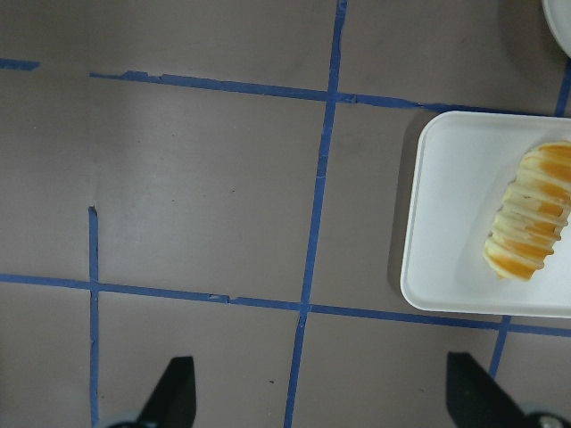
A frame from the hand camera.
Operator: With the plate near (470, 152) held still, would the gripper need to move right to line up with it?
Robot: Yes.
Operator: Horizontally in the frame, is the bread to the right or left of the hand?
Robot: right
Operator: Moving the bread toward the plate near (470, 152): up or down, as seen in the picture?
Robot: up
